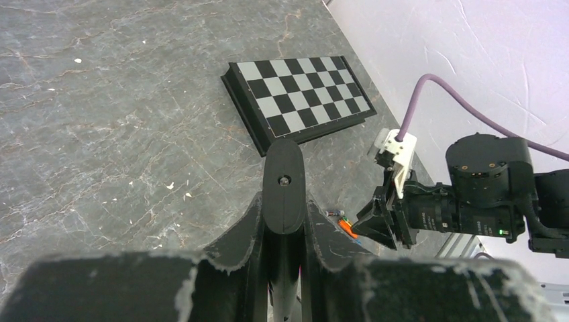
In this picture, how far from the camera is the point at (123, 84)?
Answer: 39.4 centimetres
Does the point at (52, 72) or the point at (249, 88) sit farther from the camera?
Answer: The point at (249, 88)
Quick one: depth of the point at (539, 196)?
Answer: 29.6 centimetres
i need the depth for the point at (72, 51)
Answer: 37.4 centimetres
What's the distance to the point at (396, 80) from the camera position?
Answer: 77.2 centimetres
